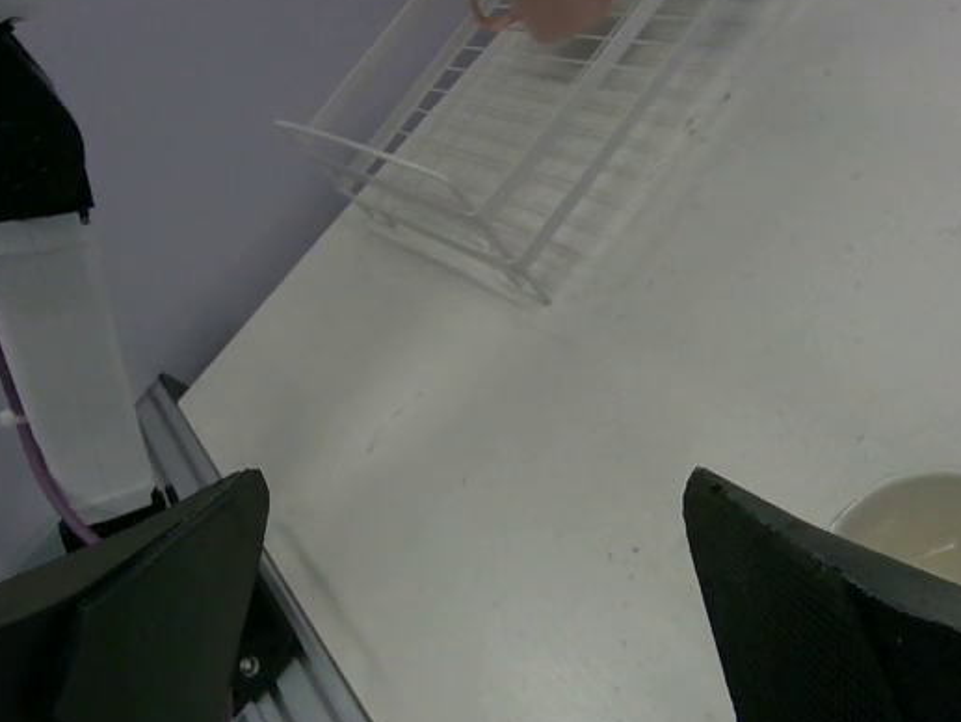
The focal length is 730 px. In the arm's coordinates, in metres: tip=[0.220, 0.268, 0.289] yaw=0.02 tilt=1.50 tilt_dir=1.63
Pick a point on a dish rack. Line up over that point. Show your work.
Dish rack: at (502, 201)
Going straight down, the gripper lands at: (775, 713)
Offset right in the image ≈ -0.081 m
Offset up in the image ≈ 0.297 m
Image right, in the arm's axes = (cos(yaw), sin(yaw)) = (cos(0.02), sin(0.02)) = (1.000, 0.020)
Image up, in the arm's axes = (-sin(yaw), cos(yaw)) = (-0.020, 1.000)
Move = offset right × image right + offset up × image up = -0.081 × (1.000, 0.020) + 0.297 × (-0.020, 1.000) = (-0.087, 0.295) m
Goal = tip + move = (0.220, 0.268) + (-0.087, 0.295) = (0.133, 0.563) m
Distance to move = √((-0.087)² + 0.295²) = 0.308 m
Lined up before moving (within 0.02 m)? 0.308 ≥ 0.02, so no
